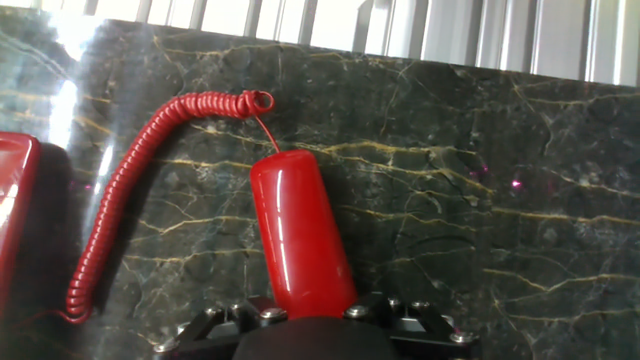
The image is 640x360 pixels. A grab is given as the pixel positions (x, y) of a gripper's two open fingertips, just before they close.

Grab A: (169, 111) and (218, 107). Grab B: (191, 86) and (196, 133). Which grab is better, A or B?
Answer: B

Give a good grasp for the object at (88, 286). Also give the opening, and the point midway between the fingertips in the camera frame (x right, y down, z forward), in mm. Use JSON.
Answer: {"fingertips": [[116, 148], [157, 185]], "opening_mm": 39, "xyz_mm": [-127, -6, 308]}

